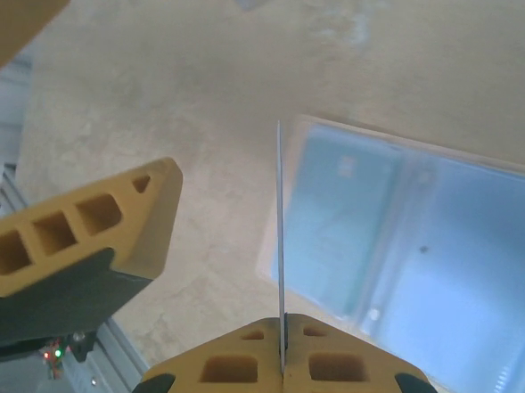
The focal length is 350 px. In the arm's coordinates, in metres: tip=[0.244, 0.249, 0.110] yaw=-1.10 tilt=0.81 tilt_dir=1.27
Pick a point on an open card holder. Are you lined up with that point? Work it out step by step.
Open card holder: at (446, 262)
Where the gripper would land if lowered straight down: (404, 286)
Error right in the image ≈ 0.020 m
Error up in the image ≈ 0.012 m
Image right, in the arm's axes = (cos(yaw), sin(yaw)) = (cos(-1.10), sin(-1.10)) = (0.454, -0.891)
Image up, in the arm's axes = (-sin(yaw), cos(yaw)) = (0.891, 0.454)
Move = error right × image right + error up × image up = 0.020 × (0.454, -0.891) + 0.012 × (0.891, 0.454) = (0.020, -0.012) m
Target = tip + move = (0.244, 0.249) + (0.020, -0.012) = (0.264, 0.237) m
Length of the move = √(0.020² + (-0.012)²) = 0.023 m
Lined up (within 0.02 m)? 0.023 ≥ 0.02, so no
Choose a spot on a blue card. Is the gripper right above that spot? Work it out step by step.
Blue card: at (342, 217)
Where the gripper would land if lowered straight down: (404, 286)
Error right in the image ≈ -0.032 m
Error up in the image ≈ 0.033 m
Image right, in the arm's axes = (cos(yaw), sin(yaw)) = (cos(-1.10), sin(-1.10)) = (0.454, -0.891)
Image up, in the arm's axes = (-sin(yaw), cos(yaw)) = (0.891, 0.454)
Move = error right × image right + error up × image up = -0.032 × (0.454, -0.891) + 0.033 × (0.891, 0.454) = (0.015, 0.043) m
Target = tip + move = (0.244, 0.249) + (0.015, 0.043) = (0.259, 0.292) m
Length of the move = √(0.015² + 0.043²) = 0.046 m
Lined up (within 0.02 m)? 0.046 ≥ 0.02, so no
